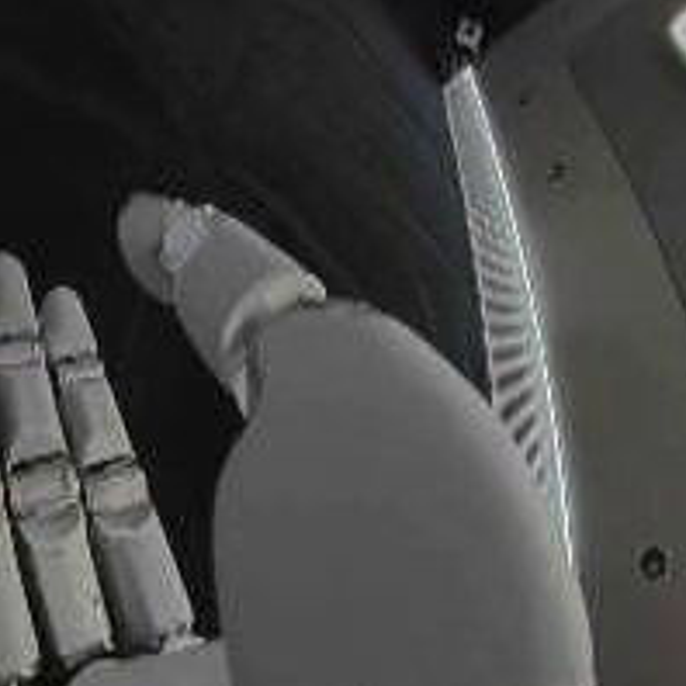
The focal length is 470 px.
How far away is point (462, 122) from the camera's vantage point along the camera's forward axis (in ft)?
8.713

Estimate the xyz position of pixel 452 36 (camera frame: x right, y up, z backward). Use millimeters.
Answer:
(745, 1495, -2735)

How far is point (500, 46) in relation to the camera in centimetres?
266.4

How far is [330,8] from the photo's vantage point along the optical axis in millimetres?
1831

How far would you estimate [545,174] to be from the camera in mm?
2223

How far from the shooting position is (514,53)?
2578mm

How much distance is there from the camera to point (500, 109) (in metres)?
2.531

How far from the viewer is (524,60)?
98.64 inches

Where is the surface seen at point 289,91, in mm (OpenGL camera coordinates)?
(-134, 596, -1324)

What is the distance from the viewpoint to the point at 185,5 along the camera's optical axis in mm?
1047

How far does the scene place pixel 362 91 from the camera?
179.7cm
